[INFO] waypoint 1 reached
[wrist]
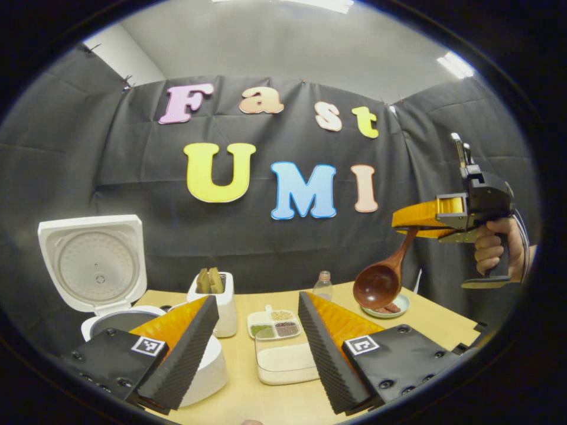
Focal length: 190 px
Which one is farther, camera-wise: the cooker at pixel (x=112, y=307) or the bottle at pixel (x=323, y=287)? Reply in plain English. Looks like the bottle.
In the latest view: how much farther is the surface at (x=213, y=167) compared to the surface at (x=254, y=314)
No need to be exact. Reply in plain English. Just about 27 cm.
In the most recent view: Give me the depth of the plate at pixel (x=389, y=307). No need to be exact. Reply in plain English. Depth: 55 cm.
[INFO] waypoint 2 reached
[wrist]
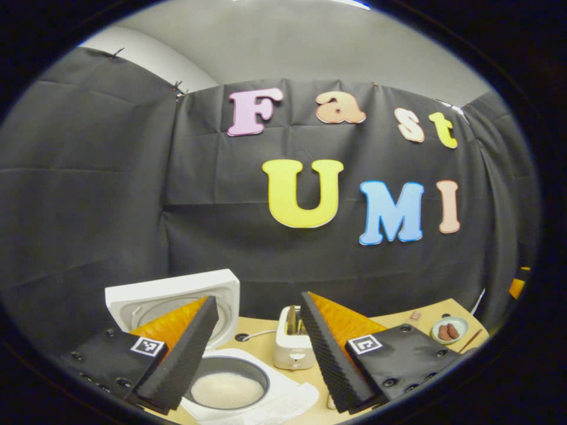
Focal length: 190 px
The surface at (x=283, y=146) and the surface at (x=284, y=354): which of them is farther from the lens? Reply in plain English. the surface at (x=283, y=146)
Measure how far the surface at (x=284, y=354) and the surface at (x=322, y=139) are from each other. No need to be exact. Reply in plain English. About 96 cm, straight-line.
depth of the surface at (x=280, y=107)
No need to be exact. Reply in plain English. The surface at (x=280, y=107) sits about 84 cm away.
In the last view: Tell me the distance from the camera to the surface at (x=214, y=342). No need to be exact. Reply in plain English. That's 33 cm.
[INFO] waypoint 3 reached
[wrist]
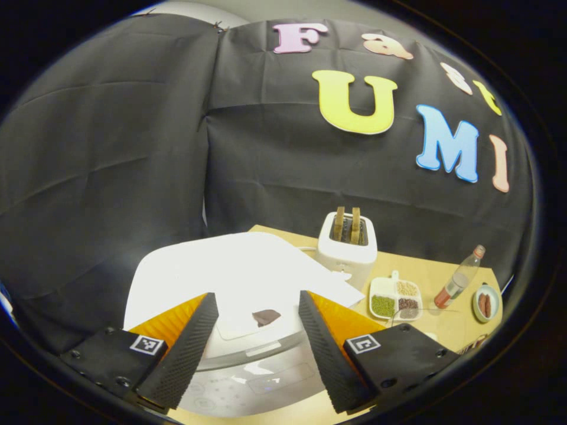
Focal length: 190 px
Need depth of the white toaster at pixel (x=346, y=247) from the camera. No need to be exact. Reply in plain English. About 40 cm from the camera.
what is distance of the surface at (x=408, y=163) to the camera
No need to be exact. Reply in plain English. The camera is 63 cm from the surface at (x=408, y=163).
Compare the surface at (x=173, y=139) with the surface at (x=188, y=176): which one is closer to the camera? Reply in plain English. The nearer one is the surface at (x=173, y=139).
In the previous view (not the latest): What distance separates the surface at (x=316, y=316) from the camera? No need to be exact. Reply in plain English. 11 cm.
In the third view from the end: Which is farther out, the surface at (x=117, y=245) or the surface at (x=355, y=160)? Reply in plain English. That would be the surface at (x=355, y=160).
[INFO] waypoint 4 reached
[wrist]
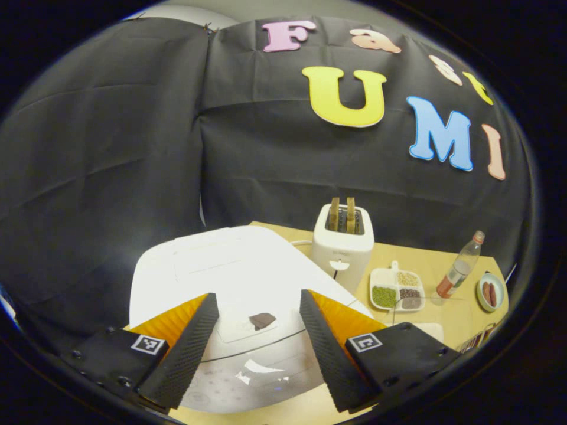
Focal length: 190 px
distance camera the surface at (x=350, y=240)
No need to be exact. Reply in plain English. Looks like 40 cm.
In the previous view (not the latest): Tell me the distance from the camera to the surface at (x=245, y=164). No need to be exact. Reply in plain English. I'd say 85 cm.
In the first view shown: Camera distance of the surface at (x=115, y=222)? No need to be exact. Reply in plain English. Roughly 27 cm from the viewpoint.
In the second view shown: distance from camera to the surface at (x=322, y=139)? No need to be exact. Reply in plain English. I'd estimate 82 cm.
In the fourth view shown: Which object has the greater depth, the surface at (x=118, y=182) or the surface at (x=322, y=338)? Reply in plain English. My answer is the surface at (x=118, y=182).
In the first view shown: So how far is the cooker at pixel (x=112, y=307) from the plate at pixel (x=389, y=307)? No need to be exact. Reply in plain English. Straight line: 90 cm.
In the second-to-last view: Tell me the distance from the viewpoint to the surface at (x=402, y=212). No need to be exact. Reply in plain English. Roughly 70 cm.
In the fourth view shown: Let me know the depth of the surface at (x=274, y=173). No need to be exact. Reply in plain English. I'd estimate 82 cm.
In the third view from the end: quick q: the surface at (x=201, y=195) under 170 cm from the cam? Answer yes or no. Yes.
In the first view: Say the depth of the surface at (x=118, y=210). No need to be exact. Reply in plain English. Somewhere near 69 cm.
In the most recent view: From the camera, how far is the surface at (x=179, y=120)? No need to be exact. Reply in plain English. 68 cm, roughly.
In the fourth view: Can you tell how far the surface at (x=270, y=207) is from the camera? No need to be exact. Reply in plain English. The surface at (x=270, y=207) sits about 89 cm away.
